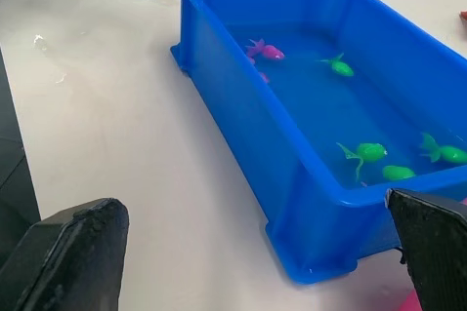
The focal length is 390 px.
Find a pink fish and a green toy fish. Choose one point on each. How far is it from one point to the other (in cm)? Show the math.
Pink fish: pixel (268, 52), depth ~ 39.3 cm
Green toy fish: pixel (337, 64), depth ~ 39.9 cm
Offset in the image plane ~ 7.4 cm
Depth offset = 39.9 - 39.3 = 0.6 cm
Total distance = sqrt(offset in the image plane**2 + depth offset**2) = sqrt(7.4**2 + 0.6**2) = 7.4 cm
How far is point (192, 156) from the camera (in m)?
0.300
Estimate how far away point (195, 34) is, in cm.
32.7
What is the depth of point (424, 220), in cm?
8.2
